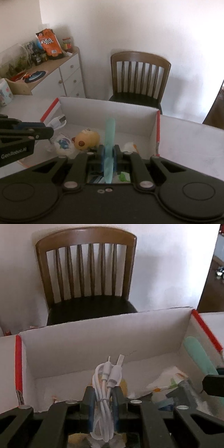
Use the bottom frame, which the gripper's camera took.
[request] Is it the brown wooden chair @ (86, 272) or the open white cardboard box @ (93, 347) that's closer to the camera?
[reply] open white cardboard box
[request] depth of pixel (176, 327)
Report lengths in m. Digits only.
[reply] 0.352
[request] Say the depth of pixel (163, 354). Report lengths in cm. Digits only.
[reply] 39.7
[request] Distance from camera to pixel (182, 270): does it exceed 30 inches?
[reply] Yes.
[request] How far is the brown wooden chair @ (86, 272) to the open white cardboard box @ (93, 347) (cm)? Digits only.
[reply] 77.3
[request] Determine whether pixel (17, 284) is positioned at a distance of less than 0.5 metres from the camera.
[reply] No.
